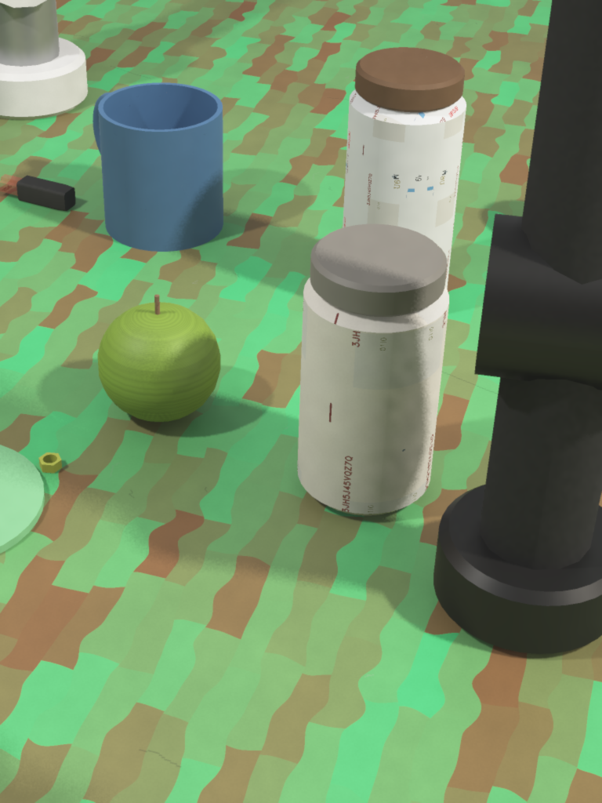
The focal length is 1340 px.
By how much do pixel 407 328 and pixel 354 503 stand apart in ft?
0.31

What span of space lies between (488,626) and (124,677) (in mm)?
150

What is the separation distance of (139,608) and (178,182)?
1.045 ft

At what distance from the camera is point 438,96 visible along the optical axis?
2.275ft

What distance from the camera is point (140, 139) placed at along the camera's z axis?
2.574ft

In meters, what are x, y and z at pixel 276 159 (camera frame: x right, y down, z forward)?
(-0.017, -0.170, 0.940)

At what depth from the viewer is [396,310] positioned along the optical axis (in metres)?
0.56

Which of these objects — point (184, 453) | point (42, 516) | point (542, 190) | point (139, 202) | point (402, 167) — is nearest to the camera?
point (542, 190)

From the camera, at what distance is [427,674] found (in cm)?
54.4

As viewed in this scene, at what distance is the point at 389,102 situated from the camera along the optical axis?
695 millimetres

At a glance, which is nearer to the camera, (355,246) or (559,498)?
(559,498)

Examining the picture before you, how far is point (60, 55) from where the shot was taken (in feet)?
3.27

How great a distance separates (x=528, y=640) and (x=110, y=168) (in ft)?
1.35

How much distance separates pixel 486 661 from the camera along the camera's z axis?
0.55 m

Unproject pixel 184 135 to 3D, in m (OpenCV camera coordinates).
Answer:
(-0.068, -0.156, 0.786)

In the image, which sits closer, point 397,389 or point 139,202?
point 397,389

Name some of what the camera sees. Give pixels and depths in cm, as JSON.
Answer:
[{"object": "jar", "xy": [405, 143], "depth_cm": 70.2}, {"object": "mug", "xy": [161, 165], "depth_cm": 79.3}]

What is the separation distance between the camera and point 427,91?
689 mm
